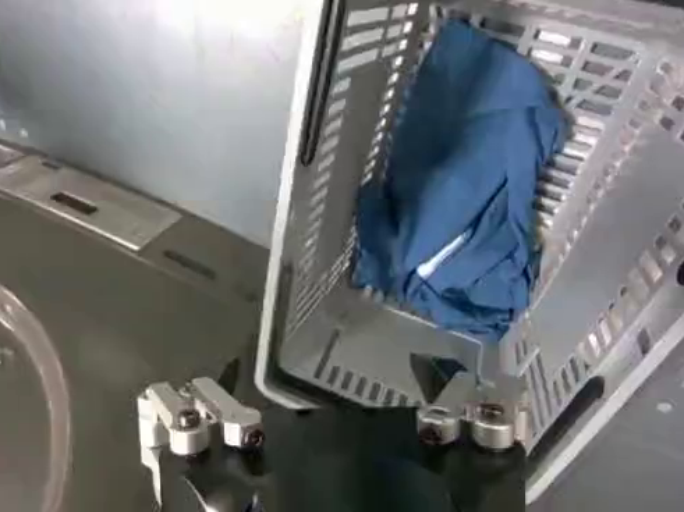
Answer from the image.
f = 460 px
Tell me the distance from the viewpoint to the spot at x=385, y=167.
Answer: 512 millimetres
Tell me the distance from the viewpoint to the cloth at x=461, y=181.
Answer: 467 millimetres
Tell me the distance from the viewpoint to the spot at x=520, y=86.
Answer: 419 millimetres
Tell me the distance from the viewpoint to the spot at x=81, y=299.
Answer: 504 millimetres
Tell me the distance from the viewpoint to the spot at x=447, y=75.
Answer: 440 millimetres
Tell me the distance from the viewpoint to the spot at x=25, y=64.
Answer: 590 millimetres
